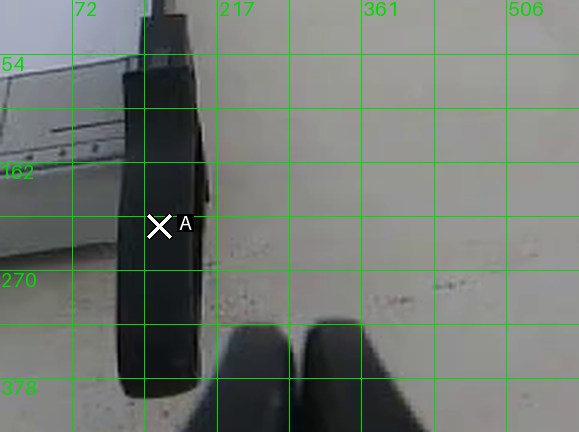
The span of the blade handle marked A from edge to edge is 2 cm.
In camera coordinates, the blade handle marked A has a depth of 28 cm.
